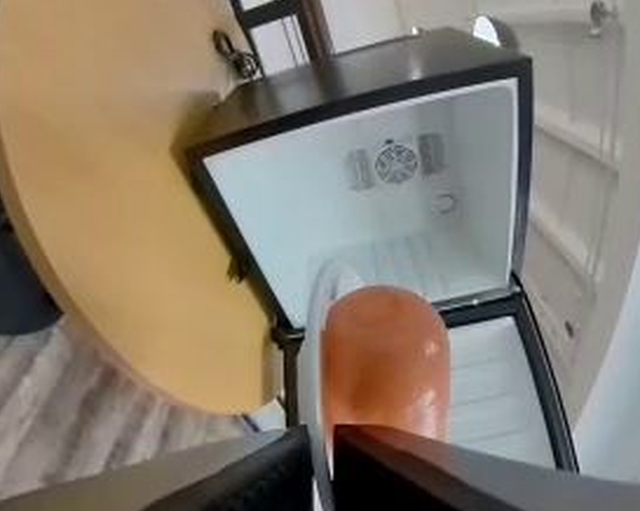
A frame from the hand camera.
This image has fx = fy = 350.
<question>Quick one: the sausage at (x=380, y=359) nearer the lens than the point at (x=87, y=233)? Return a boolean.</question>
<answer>true</answer>
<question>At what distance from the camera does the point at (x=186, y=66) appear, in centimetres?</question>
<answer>53.4cm</answer>
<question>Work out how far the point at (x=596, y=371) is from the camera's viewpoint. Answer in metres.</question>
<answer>1.882m</answer>
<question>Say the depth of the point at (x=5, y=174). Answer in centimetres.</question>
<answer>21.7cm</answer>
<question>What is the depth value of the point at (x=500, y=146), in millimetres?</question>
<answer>458mm</answer>
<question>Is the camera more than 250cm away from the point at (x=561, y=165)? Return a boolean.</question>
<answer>true</answer>
